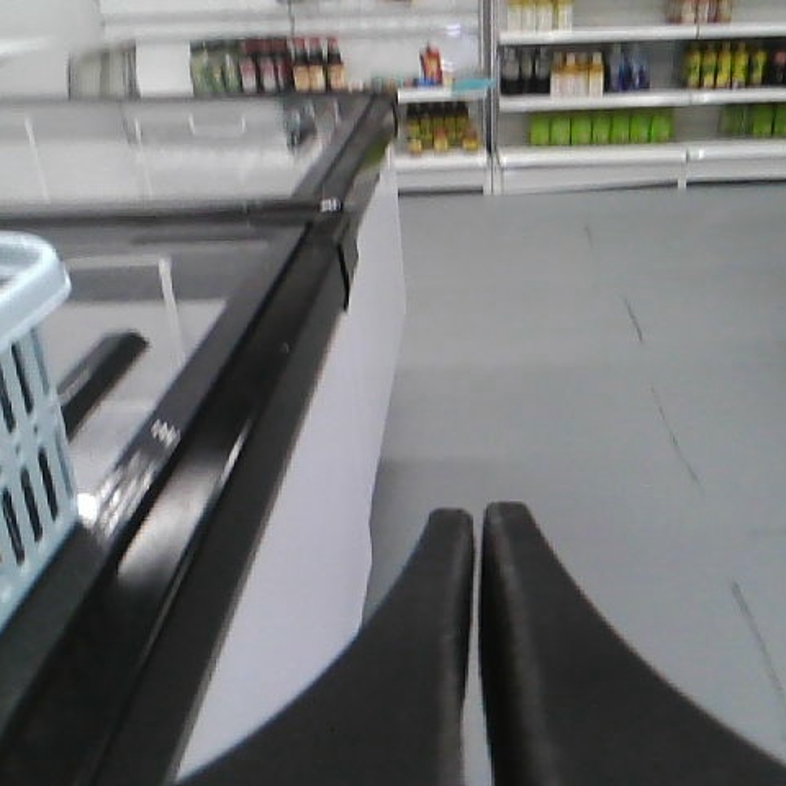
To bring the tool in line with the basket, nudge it left.
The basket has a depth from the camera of 35.5 cm.
